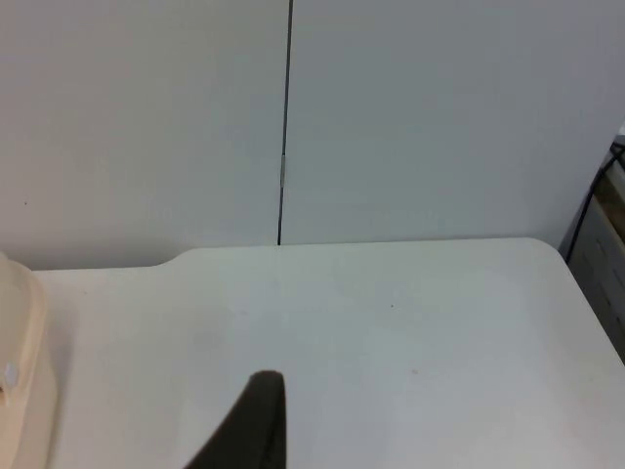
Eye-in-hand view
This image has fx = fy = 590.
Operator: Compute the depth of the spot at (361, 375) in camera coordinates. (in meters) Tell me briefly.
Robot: In this image, the depth of the spot at (361, 375) is roughly 0.632m.
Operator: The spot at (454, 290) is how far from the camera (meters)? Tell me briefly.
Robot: The depth of the spot at (454, 290) is 0.734m.
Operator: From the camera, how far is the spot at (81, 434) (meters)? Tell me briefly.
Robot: From the lens, the spot at (81, 434) is about 0.562m away.
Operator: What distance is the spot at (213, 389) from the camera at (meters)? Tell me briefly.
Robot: Along the camera's viewing axis, the spot at (213, 389) is 0.607m out.
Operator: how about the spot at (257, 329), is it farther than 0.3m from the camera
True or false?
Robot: True.
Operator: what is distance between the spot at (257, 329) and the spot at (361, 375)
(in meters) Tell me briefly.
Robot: The estimated distance from the spot at (361, 375) to the spot at (257, 329) is 0.127m.
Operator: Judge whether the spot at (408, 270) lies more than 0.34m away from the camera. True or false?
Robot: True.
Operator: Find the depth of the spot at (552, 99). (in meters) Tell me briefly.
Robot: Measured from the camera, the spot at (552, 99) is 0.659m away.
